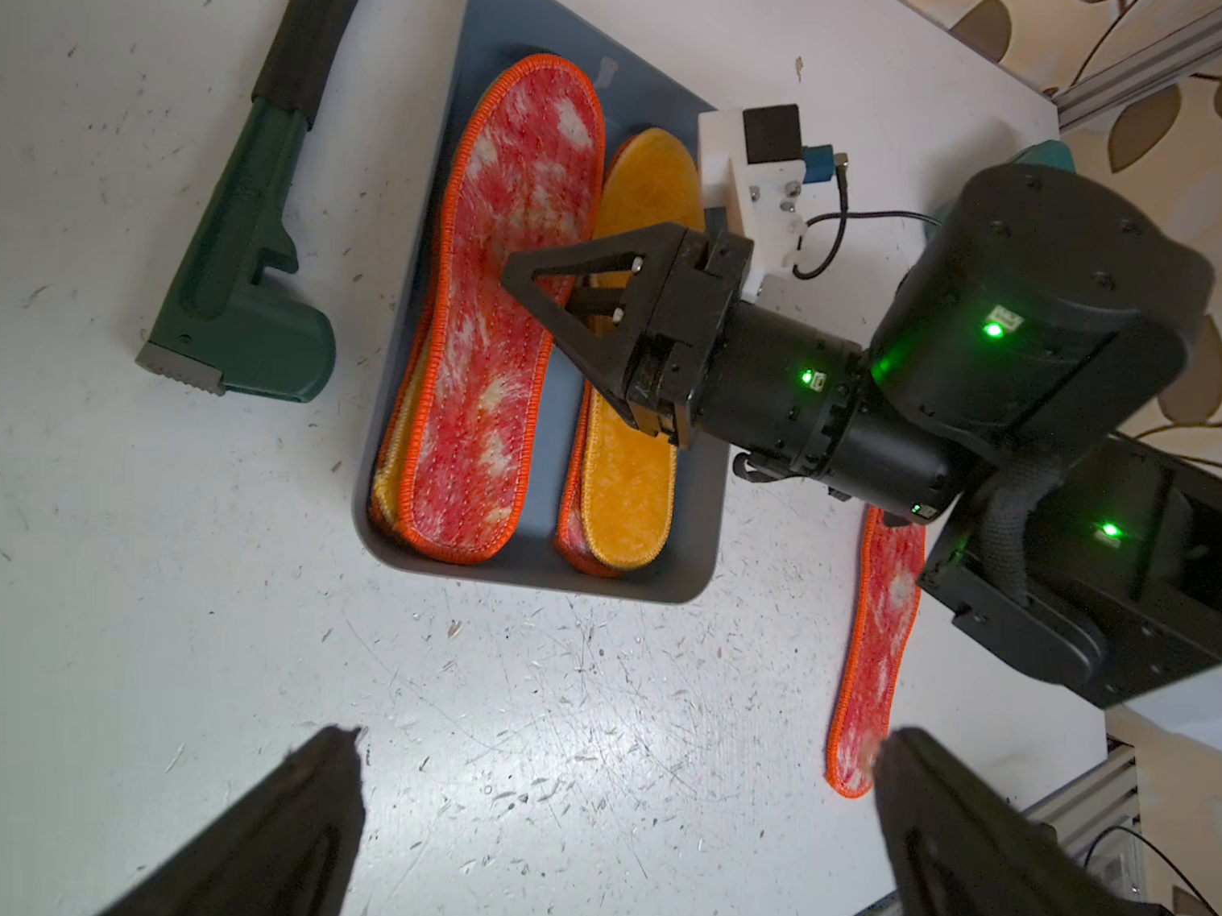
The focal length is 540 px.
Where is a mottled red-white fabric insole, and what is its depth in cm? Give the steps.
Position in the image: (521, 197)
Endpoints: (432, 555), (557, 57)
Size in the image = sqrt((557 - 432)^2 + (555 - 57)^2) = 513 px
Real size ≈ 24.4 cm
Depth = focal length * real size / size in the image = 540 * 24.4 / 513 = 25.7 cm
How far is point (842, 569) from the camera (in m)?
0.407
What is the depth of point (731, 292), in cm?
20.7
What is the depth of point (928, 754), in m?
0.085
